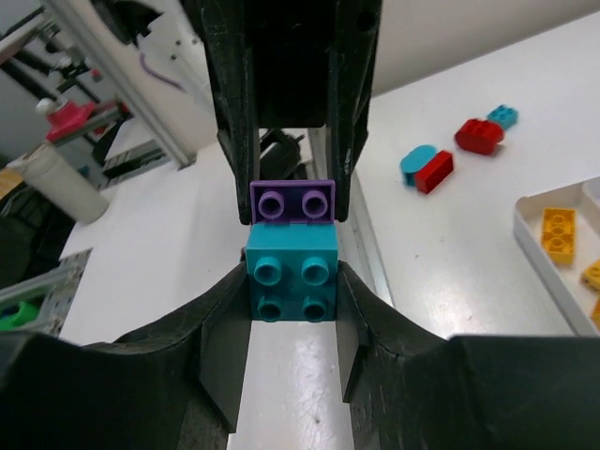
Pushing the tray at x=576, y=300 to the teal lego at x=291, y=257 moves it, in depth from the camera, closer
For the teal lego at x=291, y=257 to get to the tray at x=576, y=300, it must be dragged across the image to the right.
